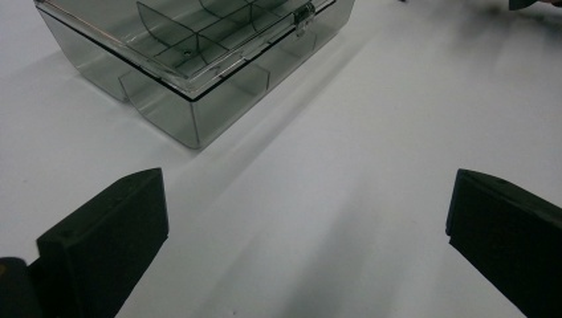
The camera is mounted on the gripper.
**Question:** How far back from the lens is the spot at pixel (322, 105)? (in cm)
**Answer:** 21 cm

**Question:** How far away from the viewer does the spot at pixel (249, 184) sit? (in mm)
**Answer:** 163 mm

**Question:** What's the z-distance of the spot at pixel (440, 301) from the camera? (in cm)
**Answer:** 14 cm

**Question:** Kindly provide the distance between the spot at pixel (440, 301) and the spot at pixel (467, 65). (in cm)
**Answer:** 21 cm

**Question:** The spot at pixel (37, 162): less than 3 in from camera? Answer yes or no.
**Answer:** no

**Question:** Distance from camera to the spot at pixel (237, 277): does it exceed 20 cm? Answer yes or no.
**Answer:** no

